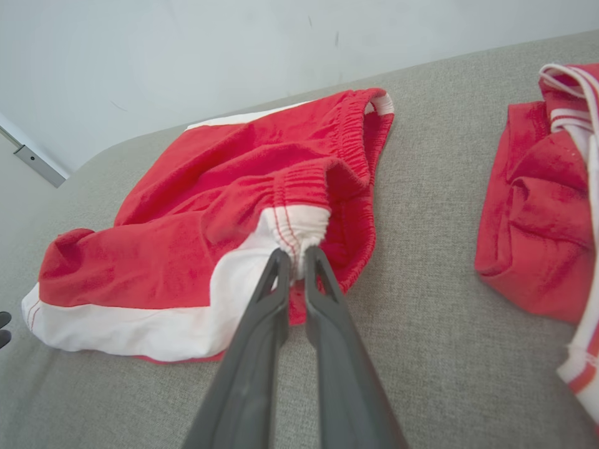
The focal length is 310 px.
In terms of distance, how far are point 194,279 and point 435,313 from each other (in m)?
0.127

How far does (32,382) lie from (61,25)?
0.701 m

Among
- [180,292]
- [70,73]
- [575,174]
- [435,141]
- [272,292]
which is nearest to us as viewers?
[272,292]

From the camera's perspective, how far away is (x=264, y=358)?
0.213 ft

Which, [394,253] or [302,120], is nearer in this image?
[394,253]

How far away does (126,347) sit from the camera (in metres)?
0.187

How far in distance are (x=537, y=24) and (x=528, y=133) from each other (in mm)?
341

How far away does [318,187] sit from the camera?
0.107m

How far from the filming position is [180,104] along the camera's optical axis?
2.211 ft

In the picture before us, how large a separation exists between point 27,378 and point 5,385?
0.032m

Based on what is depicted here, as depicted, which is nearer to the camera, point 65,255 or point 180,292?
point 180,292

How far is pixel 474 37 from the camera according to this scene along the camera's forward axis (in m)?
0.400

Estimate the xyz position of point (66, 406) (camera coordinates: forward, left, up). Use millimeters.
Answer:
(198, 153, -119)

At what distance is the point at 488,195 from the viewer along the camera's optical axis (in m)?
0.150

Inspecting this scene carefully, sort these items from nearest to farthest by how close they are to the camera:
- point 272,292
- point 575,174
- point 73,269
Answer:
point 272,292 < point 575,174 < point 73,269

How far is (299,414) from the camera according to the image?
0.420ft

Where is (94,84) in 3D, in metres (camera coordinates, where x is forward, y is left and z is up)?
(0.705, 0.473, 0.324)

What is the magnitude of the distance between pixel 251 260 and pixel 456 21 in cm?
45.6

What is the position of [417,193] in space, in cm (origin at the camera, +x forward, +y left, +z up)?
(17.6, -6.8, 1.8)

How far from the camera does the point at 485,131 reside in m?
0.188

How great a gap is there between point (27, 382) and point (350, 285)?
26.6 centimetres

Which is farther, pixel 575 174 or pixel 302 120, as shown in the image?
pixel 302 120

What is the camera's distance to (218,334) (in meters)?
0.144
